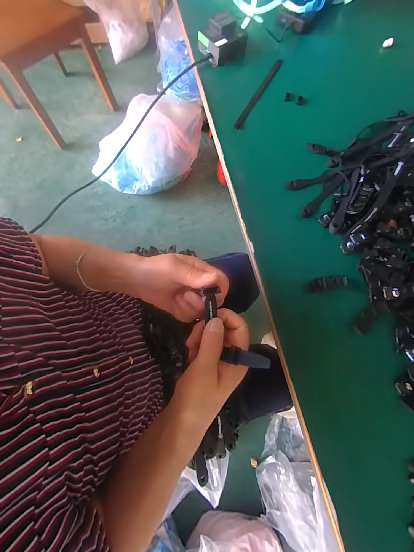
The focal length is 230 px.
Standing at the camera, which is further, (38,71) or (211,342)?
(38,71)

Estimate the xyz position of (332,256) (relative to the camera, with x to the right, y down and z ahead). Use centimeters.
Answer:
(19.9, -3.5, 37.1)

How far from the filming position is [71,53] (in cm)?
134.9

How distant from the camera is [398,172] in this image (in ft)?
1.234

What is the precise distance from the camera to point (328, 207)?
37.3 centimetres

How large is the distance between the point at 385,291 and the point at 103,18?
2.101 m

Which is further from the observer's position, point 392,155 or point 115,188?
point 115,188

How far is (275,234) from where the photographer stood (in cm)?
38.1

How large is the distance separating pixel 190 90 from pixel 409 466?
1.331m

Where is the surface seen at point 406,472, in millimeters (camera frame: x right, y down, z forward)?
(242, 236, 311)

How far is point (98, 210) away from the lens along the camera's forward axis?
1.120m

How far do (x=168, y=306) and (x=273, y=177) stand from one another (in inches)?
10.97

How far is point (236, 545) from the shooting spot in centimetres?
73.4

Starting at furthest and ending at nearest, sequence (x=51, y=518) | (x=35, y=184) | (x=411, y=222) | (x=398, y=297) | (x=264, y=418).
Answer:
(x=35, y=184)
(x=264, y=418)
(x=411, y=222)
(x=398, y=297)
(x=51, y=518)

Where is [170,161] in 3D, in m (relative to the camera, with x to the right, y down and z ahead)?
(-0.165, -0.523, 0.985)

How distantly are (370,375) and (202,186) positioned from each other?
1.080m

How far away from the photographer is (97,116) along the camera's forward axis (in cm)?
127.8

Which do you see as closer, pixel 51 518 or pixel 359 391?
pixel 51 518

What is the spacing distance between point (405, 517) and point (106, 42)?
7.519 ft

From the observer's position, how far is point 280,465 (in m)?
0.768

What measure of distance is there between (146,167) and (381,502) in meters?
1.104

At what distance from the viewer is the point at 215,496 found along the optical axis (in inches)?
17.56

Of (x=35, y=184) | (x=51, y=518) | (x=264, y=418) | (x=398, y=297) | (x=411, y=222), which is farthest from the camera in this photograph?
(x=35, y=184)
